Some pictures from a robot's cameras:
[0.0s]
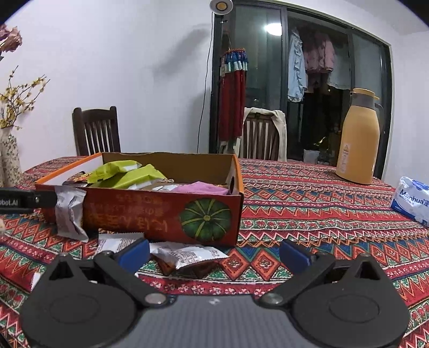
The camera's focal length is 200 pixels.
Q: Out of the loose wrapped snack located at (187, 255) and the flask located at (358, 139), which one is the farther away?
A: the flask
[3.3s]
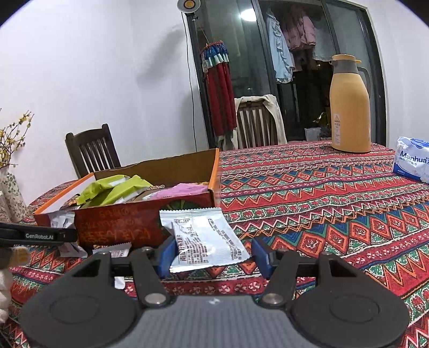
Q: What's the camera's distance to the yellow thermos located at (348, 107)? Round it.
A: 17in
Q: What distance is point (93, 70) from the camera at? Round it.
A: 38in
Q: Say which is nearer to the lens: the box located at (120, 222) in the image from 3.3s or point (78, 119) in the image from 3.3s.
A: the box located at (120, 222) in the image from 3.3s
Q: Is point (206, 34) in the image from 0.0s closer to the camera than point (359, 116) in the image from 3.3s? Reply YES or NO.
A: NO
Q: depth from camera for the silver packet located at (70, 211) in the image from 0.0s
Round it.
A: 8in
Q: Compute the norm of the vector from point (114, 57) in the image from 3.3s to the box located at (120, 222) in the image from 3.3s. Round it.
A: 66in
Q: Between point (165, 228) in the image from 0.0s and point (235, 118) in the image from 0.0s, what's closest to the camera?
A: point (165, 228) in the image from 0.0s
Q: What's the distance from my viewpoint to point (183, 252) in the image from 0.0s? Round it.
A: 8in
